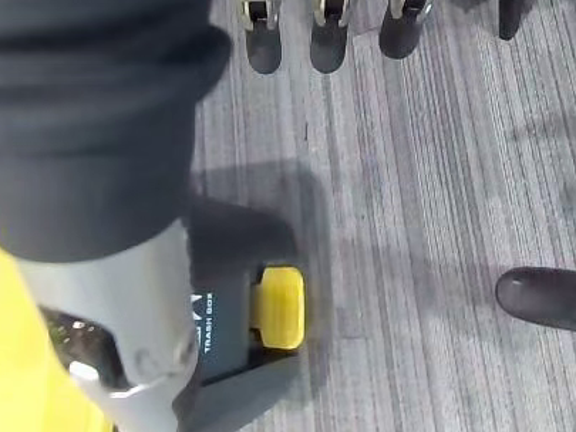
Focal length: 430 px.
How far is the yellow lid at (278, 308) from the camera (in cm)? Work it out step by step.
Real size ≈ 11.7 cm
Edge pixels: (278, 267), (278, 348)
Size in pixels = 348 − 267 = 81 px
Depth = focal length × real size ÷ size in pixels = 430 × 11.7 ÷ 81 = 62.1 cm
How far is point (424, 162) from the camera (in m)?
0.633
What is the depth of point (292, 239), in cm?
71.9
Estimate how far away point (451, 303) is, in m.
0.576
